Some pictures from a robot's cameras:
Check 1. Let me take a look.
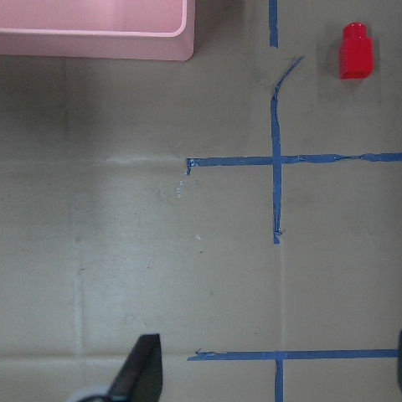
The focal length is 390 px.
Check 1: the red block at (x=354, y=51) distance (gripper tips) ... 14.6 in
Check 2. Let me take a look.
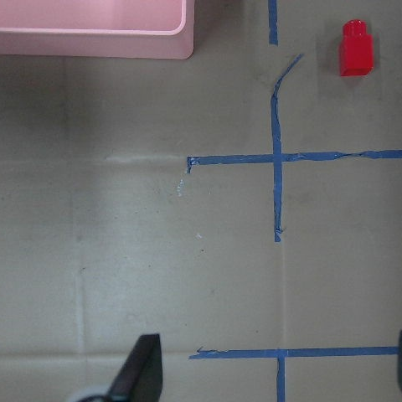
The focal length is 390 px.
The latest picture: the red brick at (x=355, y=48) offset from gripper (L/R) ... Right 4.2 in
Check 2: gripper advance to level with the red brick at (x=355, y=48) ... 11.5 in
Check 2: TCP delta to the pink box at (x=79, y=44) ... Left 7.6 in, up 7.9 in, forward 10.5 in
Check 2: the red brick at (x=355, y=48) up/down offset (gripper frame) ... Up 8.0 in
